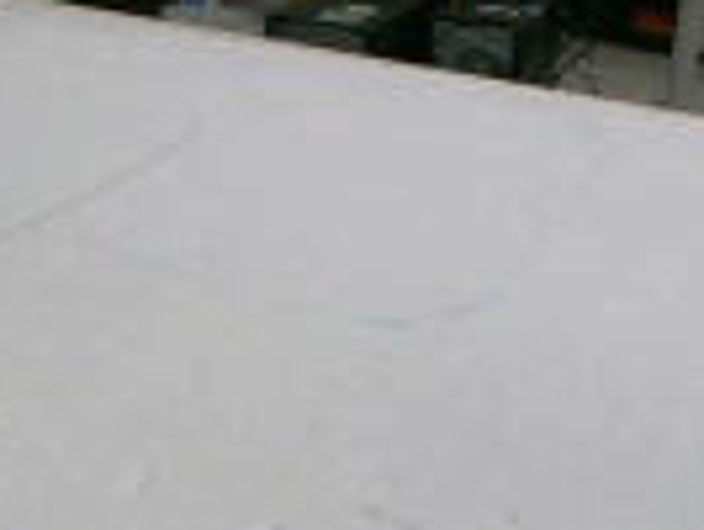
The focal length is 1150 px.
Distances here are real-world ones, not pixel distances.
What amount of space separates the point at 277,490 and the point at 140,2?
115.31 inches

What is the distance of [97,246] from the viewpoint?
312 mm

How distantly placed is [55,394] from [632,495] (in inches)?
4.67

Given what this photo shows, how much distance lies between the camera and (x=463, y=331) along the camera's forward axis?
0.917 feet

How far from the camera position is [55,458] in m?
0.228

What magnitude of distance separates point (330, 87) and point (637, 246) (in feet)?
0.534

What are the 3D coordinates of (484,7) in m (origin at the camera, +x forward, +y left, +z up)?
(1.828, -0.210, 0.413)

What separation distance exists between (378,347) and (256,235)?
2.64 inches

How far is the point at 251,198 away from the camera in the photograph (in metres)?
0.346

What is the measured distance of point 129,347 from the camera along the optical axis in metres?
0.266

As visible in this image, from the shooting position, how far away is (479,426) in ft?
0.805

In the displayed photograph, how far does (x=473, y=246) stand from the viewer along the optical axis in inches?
12.67

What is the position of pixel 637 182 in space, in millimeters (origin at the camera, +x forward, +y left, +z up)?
(369, -90, 27)

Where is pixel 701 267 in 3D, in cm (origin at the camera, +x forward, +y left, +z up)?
(31.7, -9.3, 0.0)

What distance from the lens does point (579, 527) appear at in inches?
8.56

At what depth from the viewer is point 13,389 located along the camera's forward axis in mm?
248

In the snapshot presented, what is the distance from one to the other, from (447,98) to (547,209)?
10.6 cm
